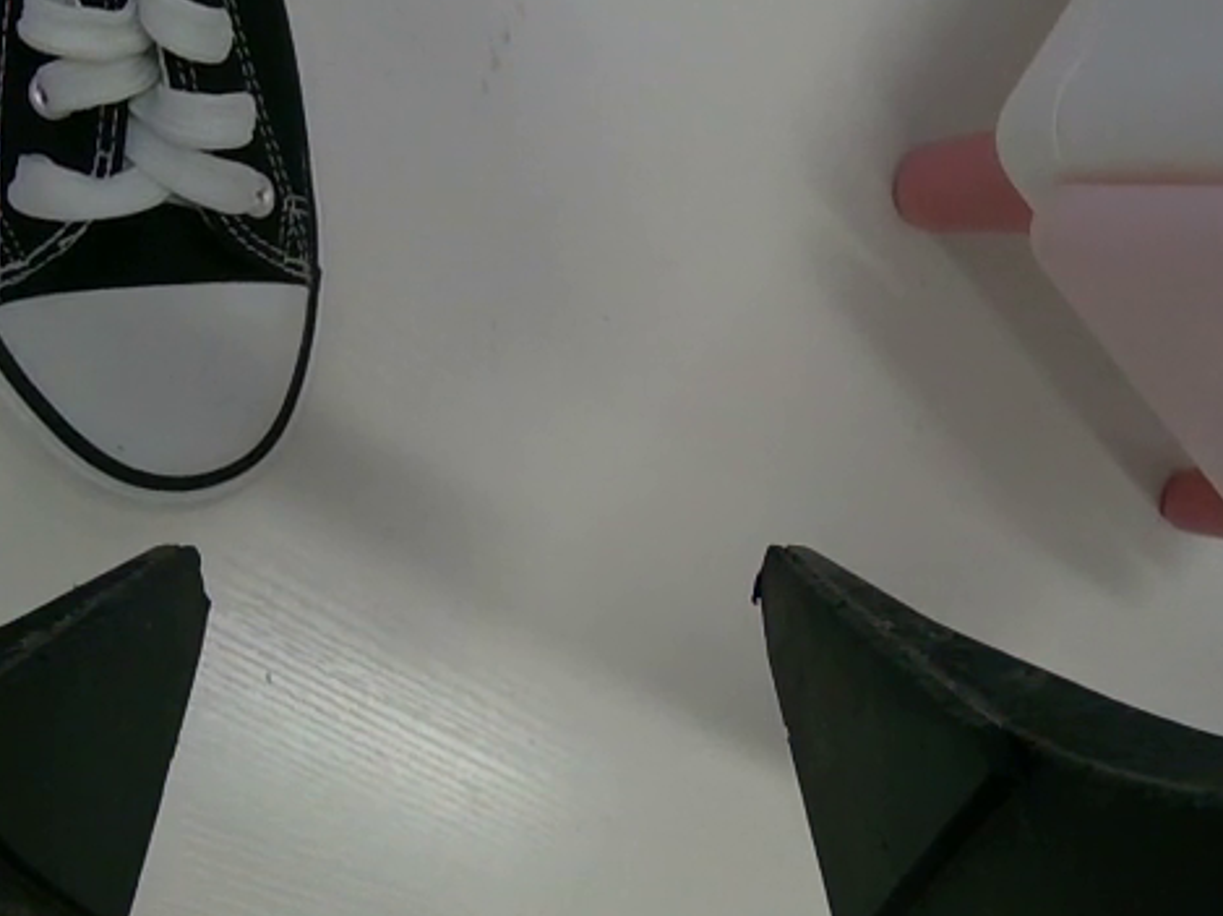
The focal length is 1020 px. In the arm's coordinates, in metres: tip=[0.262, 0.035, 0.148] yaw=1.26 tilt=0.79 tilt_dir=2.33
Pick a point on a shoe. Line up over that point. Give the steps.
Shoe: pixel (87, 113)
Spot straight below the gripper: (272, 411)
Error right in the picture ≈ -0.043 m
Error up in the picture ≈ 0.071 m
Picture right, in the arm's axes = (cos(yaw), sin(yaw)) = (cos(1.26), sin(1.26)) = (0.306, 0.952)
Picture up, in the arm's axes = (-sin(yaw), cos(yaw)) = (-0.952, 0.306)
Move = error right * picture right + error up * picture up = -0.043 * (0.306, 0.952) + 0.071 * (-0.952, 0.306) = (-0.081, -0.019) m
Goal = tip + move = (0.262, 0.035) + (-0.081, -0.019) = (0.181, 0.016) m
Length of the move = sqrt((-0.081)^2 + (-0.019)^2) = 0.083 m
Lined up to begin with (within 0.02 m)? 0.083 >= 0.02, so no
